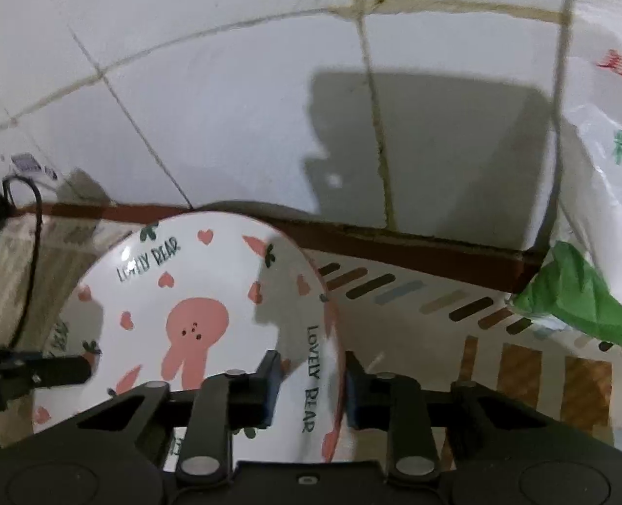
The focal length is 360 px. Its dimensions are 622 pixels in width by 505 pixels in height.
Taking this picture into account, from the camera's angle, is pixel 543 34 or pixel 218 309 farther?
pixel 218 309

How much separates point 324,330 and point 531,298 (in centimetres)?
10.6

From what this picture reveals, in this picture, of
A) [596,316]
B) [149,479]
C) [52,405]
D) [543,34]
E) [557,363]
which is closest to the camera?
[149,479]

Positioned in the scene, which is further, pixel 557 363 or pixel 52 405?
pixel 52 405

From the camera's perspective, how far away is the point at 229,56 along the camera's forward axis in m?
0.147

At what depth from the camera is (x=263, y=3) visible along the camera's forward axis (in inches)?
4.69

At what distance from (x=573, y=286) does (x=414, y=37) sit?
4.73 inches

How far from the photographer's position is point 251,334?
18.6 centimetres

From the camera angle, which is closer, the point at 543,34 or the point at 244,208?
the point at 543,34

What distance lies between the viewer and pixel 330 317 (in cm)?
14.0

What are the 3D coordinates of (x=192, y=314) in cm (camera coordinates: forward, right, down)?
(20.4, -7.0, 3.6)

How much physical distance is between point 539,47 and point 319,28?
8.4 centimetres

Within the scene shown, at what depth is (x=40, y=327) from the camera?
0.250m

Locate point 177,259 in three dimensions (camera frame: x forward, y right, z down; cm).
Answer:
(21.8, -8.3, 0.3)

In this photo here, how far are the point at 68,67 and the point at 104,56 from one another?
0.123 ft

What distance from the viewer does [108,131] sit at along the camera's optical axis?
0.218 m

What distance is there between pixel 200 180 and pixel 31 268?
0.196 m

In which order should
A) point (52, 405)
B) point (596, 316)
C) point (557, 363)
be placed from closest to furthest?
point (596, 316)
point (557, 363)
point (52, 405)

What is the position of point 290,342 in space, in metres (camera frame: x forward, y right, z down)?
(0.165, -0.010, 0.042)

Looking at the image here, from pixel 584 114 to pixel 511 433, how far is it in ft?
0.365

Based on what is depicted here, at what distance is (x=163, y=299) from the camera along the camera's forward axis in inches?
8.51

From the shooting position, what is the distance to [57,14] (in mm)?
132

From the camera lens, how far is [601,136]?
0.096 metres
